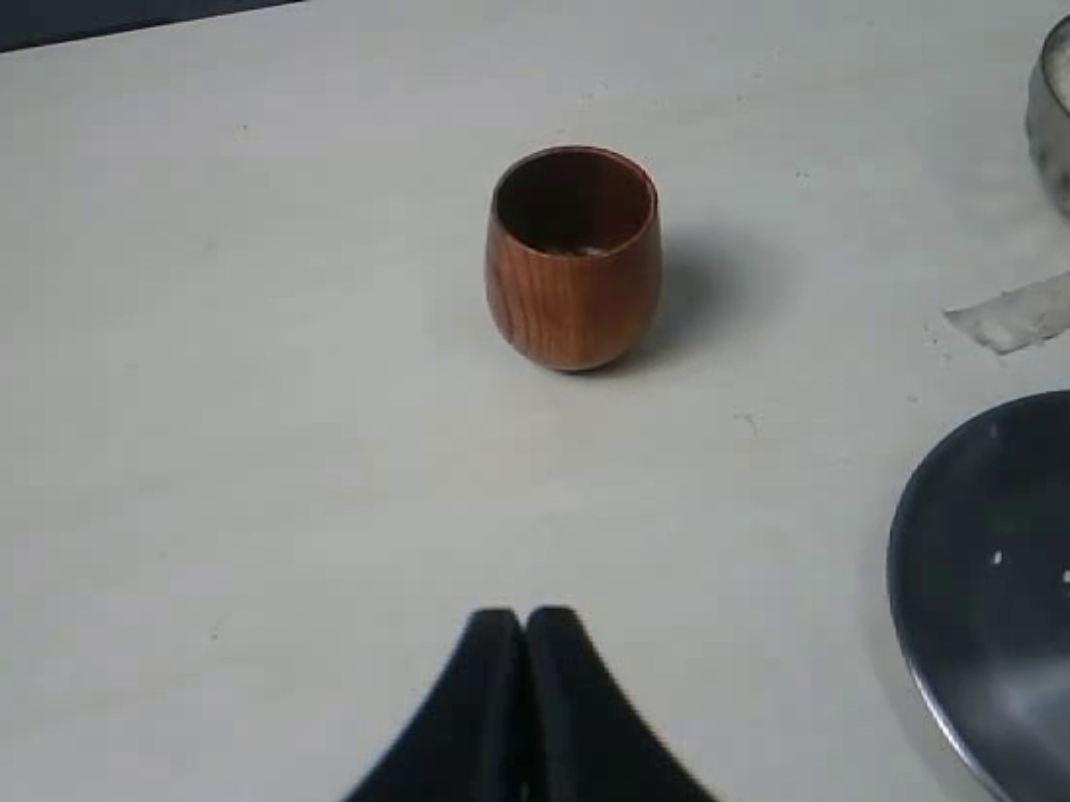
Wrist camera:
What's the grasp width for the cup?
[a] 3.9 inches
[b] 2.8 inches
b
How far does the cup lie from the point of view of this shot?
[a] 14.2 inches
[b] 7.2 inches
a
